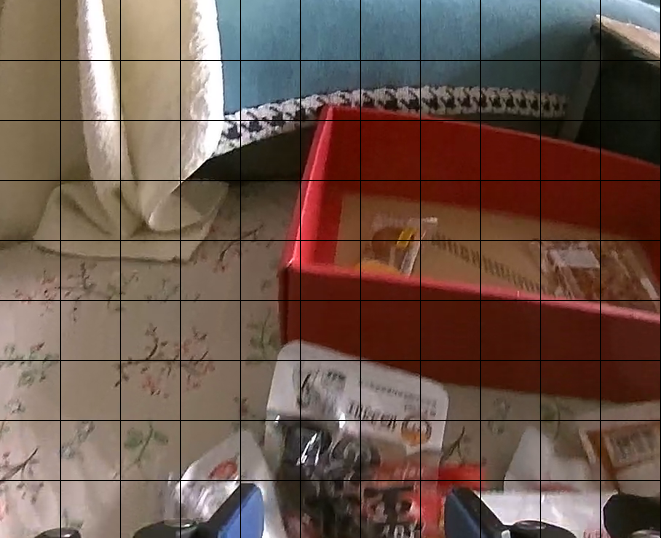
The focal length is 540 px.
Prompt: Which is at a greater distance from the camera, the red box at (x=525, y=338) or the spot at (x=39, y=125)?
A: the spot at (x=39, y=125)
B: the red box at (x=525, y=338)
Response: A

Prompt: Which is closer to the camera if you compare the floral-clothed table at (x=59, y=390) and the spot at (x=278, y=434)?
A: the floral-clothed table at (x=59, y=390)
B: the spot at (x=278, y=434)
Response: B

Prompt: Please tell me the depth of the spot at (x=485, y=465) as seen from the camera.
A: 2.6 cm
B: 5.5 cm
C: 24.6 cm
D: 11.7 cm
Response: C

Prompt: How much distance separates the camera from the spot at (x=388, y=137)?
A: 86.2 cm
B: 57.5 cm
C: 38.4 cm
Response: C

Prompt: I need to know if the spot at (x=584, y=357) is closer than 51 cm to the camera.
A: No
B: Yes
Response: B

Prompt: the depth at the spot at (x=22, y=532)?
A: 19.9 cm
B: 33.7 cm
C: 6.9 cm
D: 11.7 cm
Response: A

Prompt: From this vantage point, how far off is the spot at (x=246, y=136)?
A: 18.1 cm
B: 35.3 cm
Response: B

